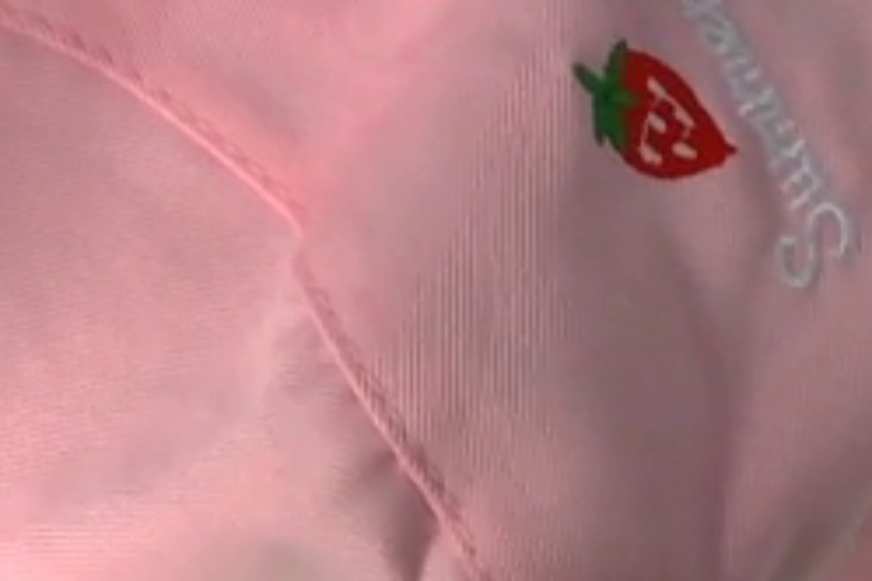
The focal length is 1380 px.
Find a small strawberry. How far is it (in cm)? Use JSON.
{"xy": [656, 120], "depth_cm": 13.4}
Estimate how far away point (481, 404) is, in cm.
12.2
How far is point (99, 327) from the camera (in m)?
0.14
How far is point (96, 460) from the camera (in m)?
0.14
